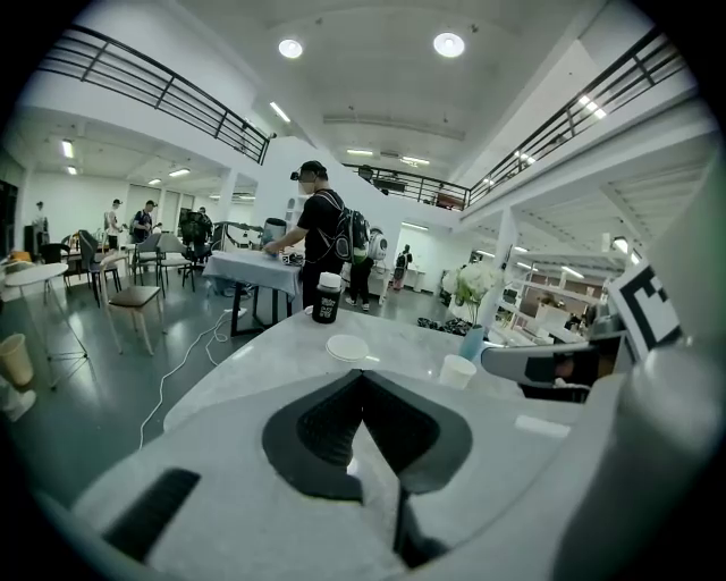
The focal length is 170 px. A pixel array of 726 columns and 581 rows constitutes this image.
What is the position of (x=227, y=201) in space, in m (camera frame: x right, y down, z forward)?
(-3.128, -1.951, 3.103)

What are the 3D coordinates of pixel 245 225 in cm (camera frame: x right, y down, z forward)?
(-244.4, -126.4, 304.8)

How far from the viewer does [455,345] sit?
0.570 m

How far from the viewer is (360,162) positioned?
504.9 centimetres

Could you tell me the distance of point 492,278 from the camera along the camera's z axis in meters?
0.390

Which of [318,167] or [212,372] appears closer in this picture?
[212,372]

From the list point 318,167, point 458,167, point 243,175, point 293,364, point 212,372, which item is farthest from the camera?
point 458,167

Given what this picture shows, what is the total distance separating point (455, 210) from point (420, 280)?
2477 mm

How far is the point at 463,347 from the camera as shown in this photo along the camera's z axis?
46.7 cm

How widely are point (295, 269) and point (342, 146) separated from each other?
591.8cm

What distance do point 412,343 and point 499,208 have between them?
143.77 inches

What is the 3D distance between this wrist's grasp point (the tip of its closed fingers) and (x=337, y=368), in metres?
0.173

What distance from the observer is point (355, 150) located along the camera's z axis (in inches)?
191.55

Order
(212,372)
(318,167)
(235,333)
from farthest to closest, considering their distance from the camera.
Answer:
(235,333) > (318,167) > (212,372)

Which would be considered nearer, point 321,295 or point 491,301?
point 321,295

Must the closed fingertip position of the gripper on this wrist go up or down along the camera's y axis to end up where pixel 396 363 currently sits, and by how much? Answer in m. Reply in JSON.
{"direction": "down", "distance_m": 0.143}

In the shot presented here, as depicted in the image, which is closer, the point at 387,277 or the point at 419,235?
the point at 387,277

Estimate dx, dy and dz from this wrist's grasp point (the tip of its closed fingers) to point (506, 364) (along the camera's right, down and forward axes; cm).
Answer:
(11.6, 1.5, 0.6)

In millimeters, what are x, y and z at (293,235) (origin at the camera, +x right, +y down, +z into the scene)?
(-520, -376, 1195)

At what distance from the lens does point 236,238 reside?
2982 mm

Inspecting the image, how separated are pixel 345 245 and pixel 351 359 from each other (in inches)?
41.77

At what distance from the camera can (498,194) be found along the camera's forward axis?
2583 mm

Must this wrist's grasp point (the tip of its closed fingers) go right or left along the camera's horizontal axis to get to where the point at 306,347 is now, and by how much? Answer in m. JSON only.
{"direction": "left", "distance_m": 0.146}

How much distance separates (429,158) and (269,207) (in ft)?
16.364

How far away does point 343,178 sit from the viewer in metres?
3.454

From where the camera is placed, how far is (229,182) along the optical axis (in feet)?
9.729

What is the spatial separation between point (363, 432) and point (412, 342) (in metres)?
0.371
